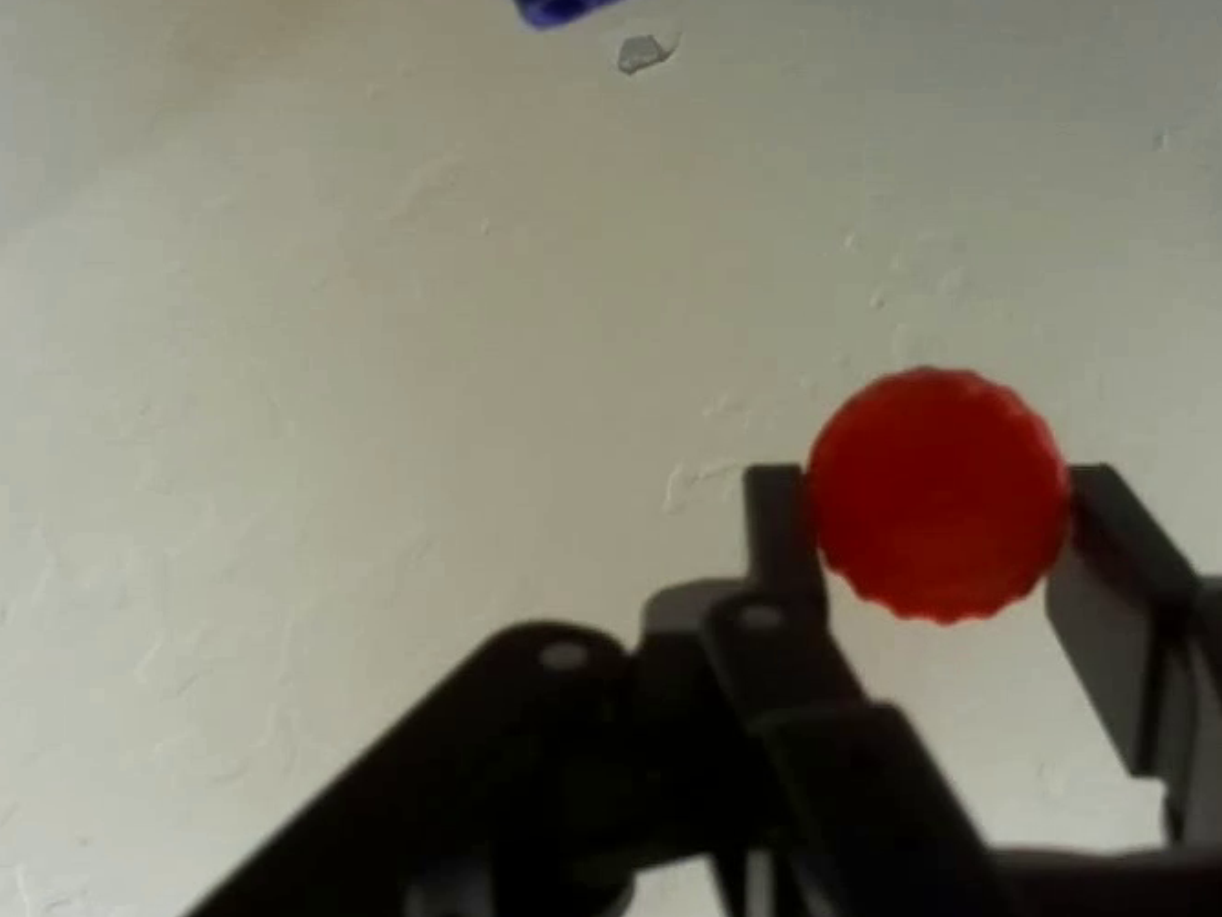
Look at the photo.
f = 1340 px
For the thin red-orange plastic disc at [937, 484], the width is 0.030 m.
